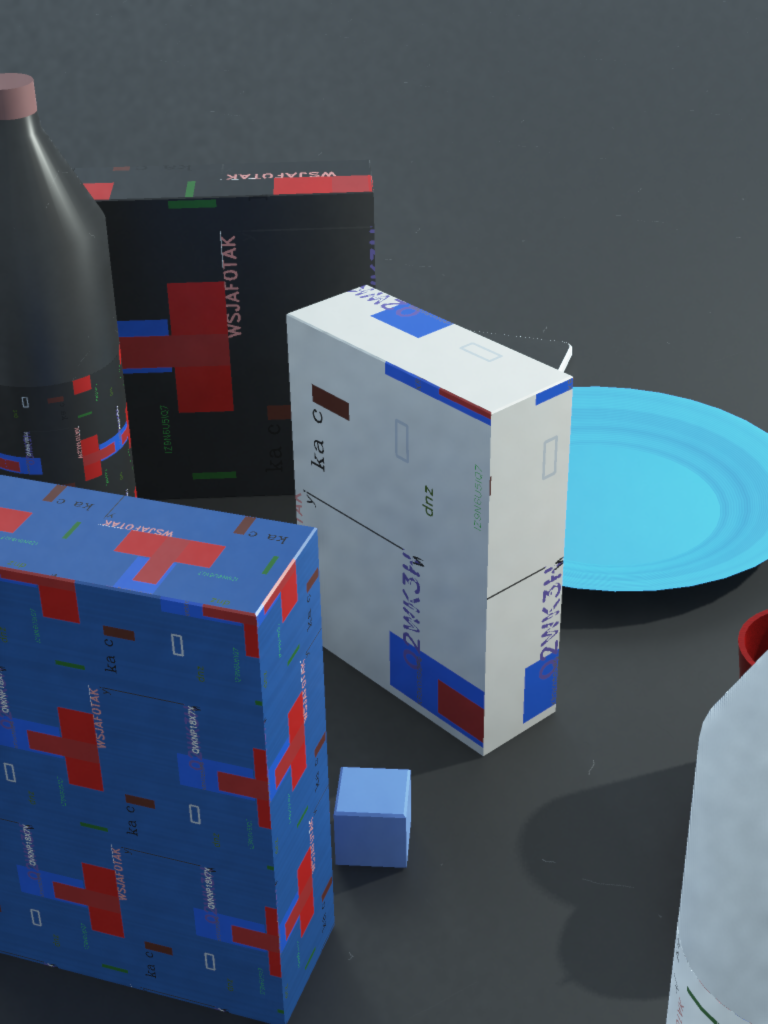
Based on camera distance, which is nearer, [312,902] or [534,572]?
[312,902]

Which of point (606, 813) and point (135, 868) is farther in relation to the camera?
point (606, 813)

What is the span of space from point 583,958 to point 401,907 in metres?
0.09

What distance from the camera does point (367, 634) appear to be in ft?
2.89

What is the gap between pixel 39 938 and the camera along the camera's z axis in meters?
0.71

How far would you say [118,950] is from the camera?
697mm

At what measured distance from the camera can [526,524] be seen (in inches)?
30.82

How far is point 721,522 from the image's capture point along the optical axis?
1.02 m

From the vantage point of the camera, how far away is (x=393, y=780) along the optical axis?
0.77 m

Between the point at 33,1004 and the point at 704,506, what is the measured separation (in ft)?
1.79

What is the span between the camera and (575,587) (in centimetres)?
93.2

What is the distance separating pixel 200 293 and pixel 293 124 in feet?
2.66

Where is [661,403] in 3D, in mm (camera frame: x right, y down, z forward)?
(198, -77, 1133)

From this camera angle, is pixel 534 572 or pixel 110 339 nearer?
pixel 534 572

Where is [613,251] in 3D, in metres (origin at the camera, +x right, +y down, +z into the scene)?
(0.206, -0.234, 1.425)

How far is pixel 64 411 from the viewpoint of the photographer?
883 mm

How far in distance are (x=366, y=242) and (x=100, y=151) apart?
78.9 cm
